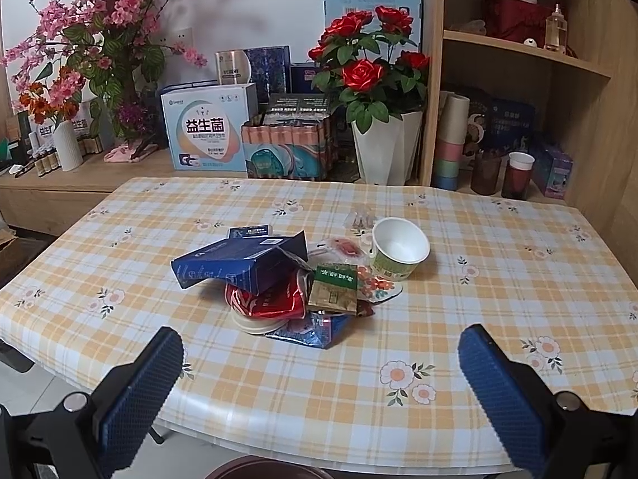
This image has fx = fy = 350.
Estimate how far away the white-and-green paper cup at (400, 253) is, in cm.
52.5
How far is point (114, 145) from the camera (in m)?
1.220
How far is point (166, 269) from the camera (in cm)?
52.3
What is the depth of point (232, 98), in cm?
81.2
